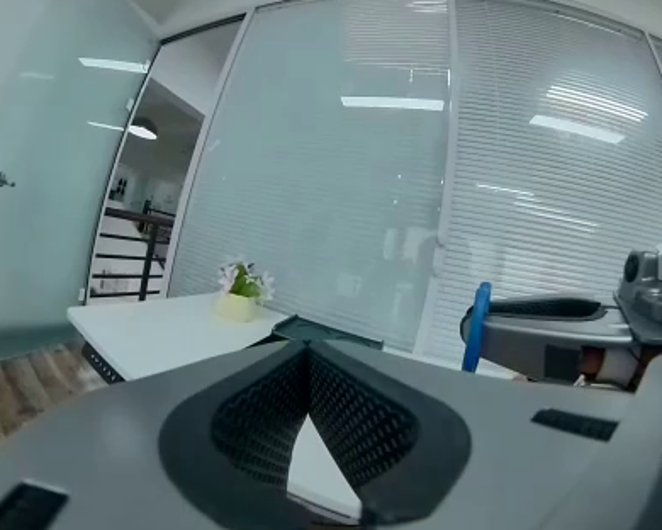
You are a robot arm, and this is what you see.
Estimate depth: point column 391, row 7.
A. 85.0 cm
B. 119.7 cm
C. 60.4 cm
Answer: A
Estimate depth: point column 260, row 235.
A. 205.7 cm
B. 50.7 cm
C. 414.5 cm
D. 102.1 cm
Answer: D
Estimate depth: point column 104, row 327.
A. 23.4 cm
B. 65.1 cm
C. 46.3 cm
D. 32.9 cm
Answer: C
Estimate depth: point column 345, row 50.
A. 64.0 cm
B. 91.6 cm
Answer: B
